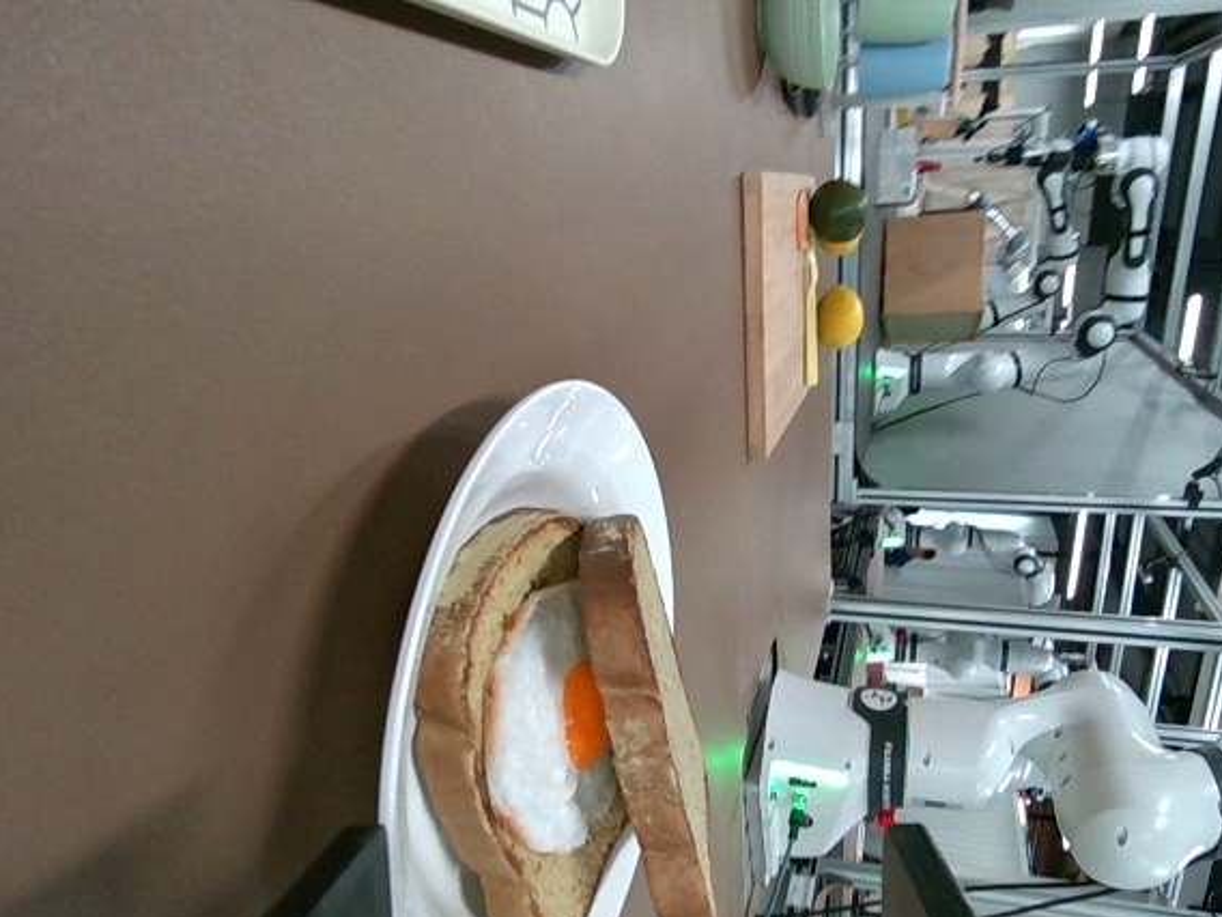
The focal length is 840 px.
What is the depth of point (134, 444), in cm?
15.7
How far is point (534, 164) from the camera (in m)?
0.311
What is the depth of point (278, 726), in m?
0.197
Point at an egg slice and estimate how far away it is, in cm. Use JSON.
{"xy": [547, 758], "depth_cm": 26.4}
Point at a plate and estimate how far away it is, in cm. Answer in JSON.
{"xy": [571, 453], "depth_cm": 30.0}
